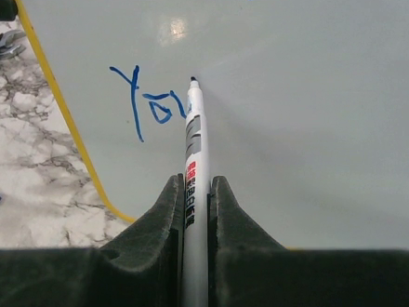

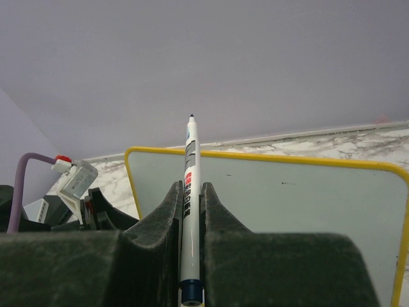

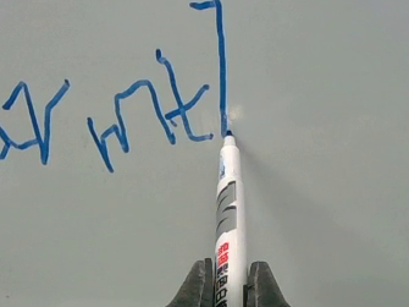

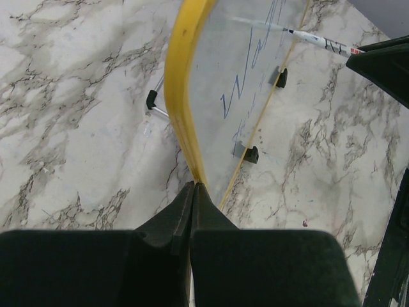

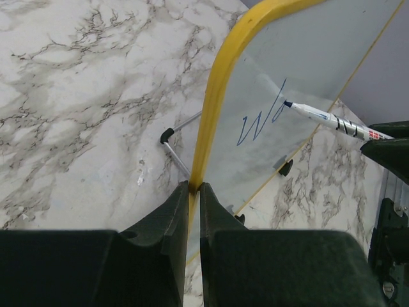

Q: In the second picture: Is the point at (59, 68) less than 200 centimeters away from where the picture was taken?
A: Yes
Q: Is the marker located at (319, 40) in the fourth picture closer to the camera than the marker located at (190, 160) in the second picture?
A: No
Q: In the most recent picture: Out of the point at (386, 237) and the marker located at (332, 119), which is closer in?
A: marker located at (332, 119)
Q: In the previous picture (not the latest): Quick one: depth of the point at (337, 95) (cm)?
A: 44.3
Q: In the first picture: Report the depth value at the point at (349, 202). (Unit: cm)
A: 21.5
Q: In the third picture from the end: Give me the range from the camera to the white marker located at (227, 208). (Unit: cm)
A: 15.6
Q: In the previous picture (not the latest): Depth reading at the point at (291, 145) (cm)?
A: 39.3
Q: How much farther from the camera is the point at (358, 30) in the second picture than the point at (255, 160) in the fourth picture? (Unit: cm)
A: 15.0
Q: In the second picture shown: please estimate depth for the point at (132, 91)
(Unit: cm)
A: 71.5
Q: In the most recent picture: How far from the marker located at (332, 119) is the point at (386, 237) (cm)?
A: 43.8
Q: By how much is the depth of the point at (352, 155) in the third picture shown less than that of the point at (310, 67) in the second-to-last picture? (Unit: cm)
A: 25.4
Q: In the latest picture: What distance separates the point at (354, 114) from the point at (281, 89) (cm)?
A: 57.0
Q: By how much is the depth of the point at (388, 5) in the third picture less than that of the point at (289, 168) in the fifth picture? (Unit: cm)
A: 26.4
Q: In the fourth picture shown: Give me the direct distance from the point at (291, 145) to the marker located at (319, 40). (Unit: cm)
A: 17.1
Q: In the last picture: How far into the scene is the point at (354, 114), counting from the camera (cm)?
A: 61.5
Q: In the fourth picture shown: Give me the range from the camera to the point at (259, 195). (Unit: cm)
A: 35.9
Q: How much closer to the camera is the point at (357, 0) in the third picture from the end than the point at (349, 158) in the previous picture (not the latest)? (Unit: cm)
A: 25.8
